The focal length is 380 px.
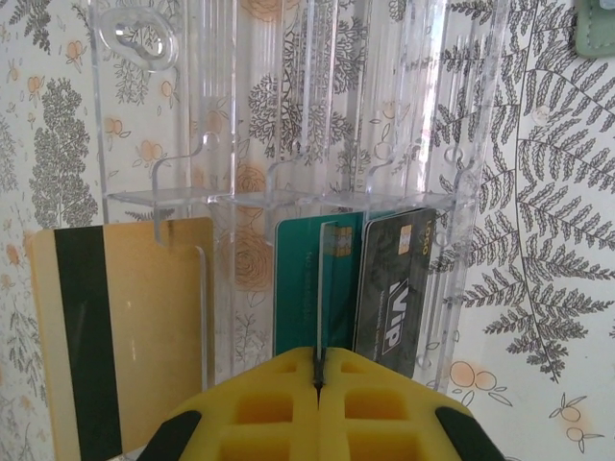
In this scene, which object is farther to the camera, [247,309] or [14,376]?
[14,376]

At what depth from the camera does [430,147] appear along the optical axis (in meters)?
0.161

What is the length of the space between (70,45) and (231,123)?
0.492 ft

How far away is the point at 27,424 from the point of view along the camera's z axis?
41.0cm

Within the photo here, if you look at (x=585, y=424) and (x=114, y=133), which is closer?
(x=585, y=424)

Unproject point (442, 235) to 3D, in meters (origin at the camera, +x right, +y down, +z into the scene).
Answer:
(0.058, 0.002, 0.166)

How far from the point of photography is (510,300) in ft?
0.518

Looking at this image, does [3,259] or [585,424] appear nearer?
[585,424]

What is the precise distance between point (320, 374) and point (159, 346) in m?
0.079

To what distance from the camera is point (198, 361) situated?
14.2 centimetres

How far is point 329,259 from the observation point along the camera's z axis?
12.6 cm

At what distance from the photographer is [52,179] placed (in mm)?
299

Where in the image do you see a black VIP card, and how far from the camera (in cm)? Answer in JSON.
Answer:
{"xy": [394, 288], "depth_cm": 14.5}

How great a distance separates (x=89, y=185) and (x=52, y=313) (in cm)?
19.8

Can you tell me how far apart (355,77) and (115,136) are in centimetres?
17.5

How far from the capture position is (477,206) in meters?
0.157

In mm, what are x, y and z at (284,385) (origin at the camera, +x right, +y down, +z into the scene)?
(-5, 30, 72)

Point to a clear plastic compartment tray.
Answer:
(288,125)

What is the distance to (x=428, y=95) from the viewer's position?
0.518ft
